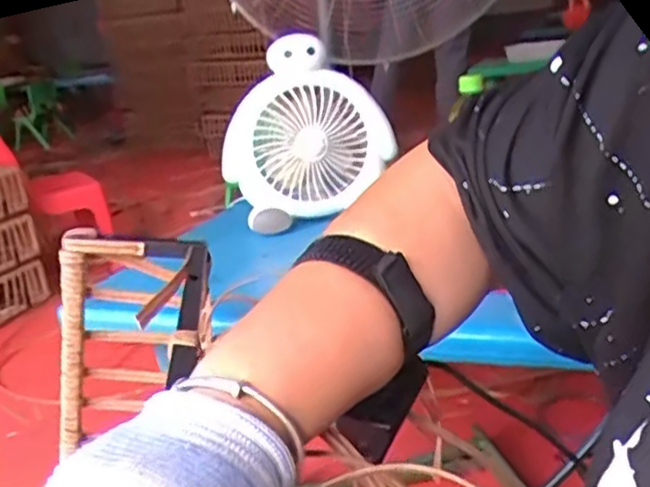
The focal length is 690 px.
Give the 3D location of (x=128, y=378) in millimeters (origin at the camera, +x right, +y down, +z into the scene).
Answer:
(-202, 139, 710)

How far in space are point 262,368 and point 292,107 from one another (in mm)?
812

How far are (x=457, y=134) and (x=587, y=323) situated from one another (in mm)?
124

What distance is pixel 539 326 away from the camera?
38.0 cm

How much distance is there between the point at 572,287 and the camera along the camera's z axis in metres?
0.335

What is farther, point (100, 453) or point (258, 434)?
point (258, 434)

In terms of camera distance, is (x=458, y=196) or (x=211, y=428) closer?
(x=211, y=428)

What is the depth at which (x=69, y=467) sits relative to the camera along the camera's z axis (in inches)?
10.16

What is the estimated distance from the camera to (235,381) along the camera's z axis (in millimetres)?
293

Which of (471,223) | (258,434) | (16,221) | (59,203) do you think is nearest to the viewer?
(258,434)

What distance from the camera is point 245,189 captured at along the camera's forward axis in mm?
1054

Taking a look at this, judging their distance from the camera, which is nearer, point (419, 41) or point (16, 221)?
point (419, 41)

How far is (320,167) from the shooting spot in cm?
107.9

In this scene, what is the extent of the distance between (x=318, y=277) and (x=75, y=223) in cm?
233.5

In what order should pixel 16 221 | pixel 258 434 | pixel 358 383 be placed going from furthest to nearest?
pixel 16 221
pixel 358 383
pixel 258 434

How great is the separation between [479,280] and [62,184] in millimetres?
2119

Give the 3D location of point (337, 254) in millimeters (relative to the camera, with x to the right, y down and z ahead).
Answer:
(6, 6, 355)

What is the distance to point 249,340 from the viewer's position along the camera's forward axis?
30.9cm

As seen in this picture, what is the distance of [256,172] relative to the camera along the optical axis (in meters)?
1.058

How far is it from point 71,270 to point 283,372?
1.315 ft

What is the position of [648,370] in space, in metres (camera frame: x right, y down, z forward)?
(0.114, 0.045, 0.244)

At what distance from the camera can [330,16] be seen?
5.462 ft

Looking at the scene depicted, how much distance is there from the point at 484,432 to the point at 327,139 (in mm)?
613
